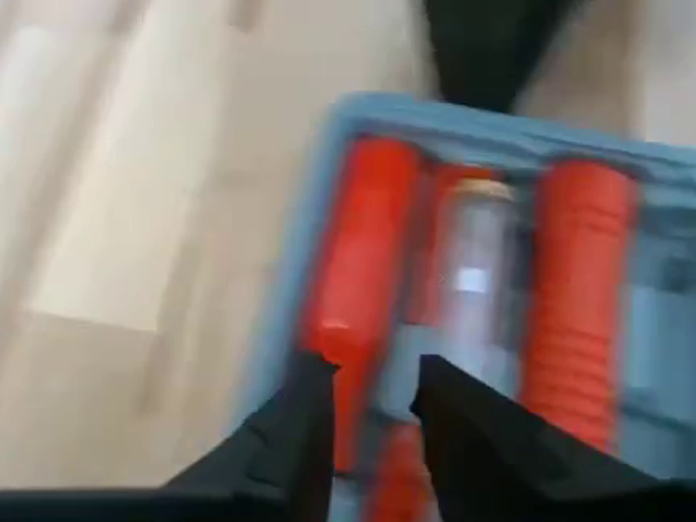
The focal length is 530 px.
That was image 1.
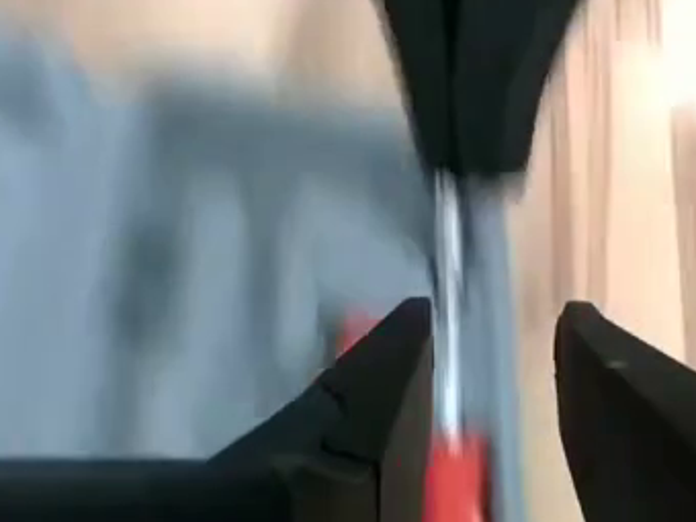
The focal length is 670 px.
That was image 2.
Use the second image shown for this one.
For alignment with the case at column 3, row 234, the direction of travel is left.
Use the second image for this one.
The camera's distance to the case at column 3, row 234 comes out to 16.1cm.
